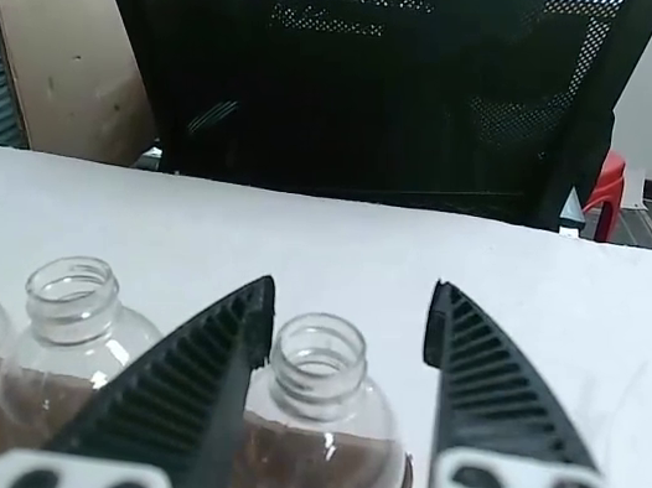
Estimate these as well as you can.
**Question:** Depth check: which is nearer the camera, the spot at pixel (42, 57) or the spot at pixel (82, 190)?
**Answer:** spot at pixel (82, 190)

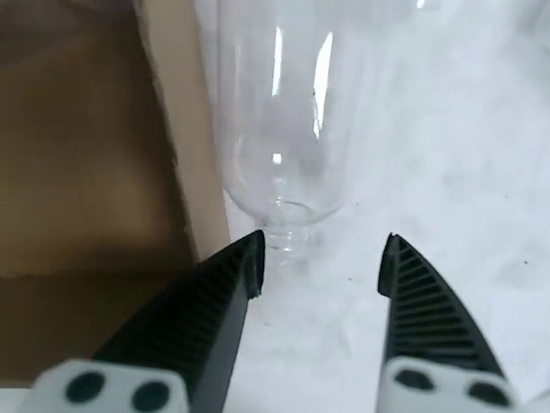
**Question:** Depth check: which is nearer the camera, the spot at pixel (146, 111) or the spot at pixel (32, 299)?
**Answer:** spot at pixel (146, 111)

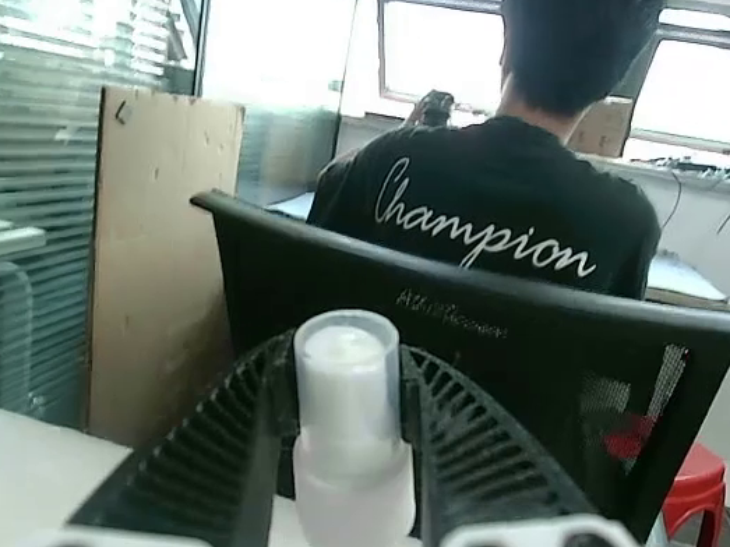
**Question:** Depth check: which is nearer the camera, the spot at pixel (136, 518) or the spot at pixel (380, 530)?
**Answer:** spot at pixel (136, 518)

